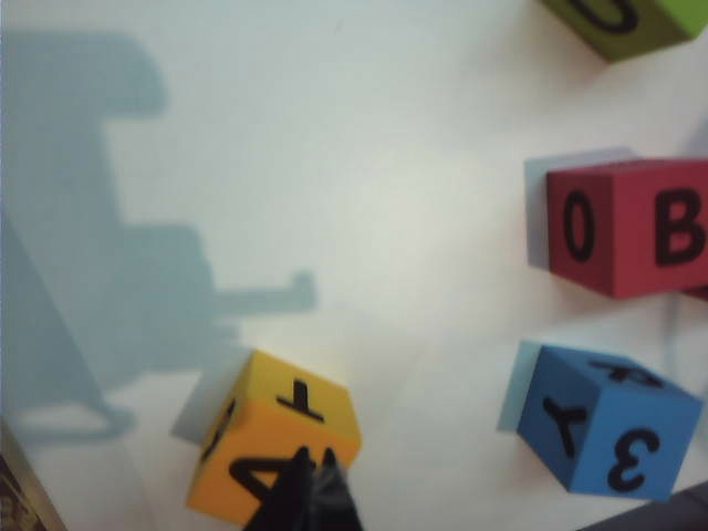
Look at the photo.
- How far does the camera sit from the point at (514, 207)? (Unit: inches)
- 9.4in
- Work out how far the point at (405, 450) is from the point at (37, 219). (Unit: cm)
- 19.7cm
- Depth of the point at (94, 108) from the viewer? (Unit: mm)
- 202mm
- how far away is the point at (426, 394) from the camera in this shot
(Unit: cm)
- 25.0cm
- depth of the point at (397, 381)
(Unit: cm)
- 24.6cm
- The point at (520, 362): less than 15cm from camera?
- No
